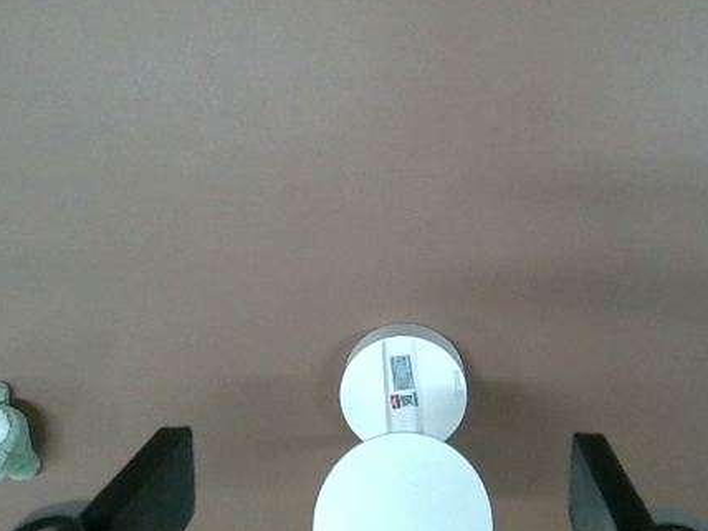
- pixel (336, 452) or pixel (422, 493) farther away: pixel (336, 452)
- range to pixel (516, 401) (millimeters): 627
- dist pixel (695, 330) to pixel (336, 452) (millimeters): 373
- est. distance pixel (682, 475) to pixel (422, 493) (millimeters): 353
